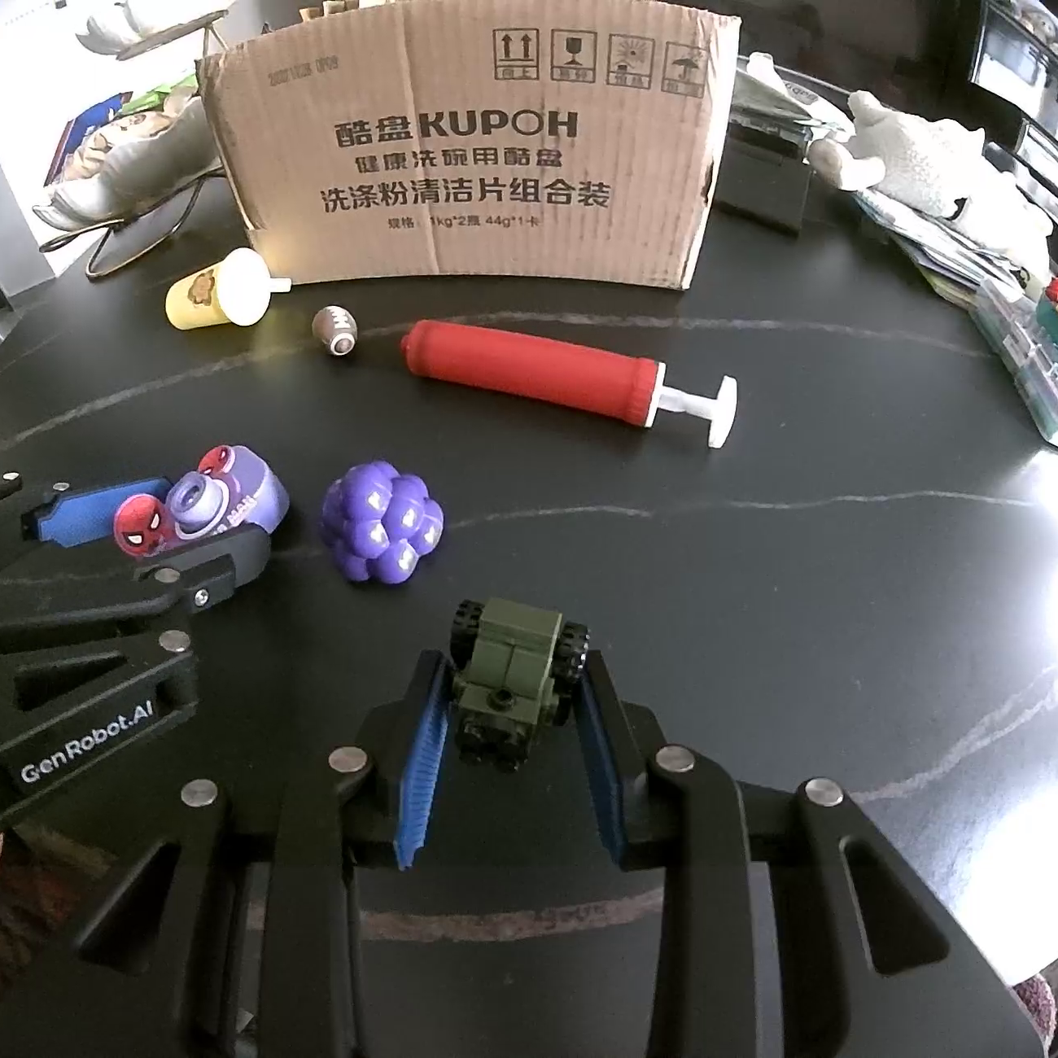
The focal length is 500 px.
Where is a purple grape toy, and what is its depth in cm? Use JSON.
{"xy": [382, 523], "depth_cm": 14.4}
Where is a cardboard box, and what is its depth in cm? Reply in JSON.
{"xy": [422, 137], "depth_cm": 16.3}
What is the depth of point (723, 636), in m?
0.145
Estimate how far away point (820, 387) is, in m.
0.197
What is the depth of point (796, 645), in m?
0.142
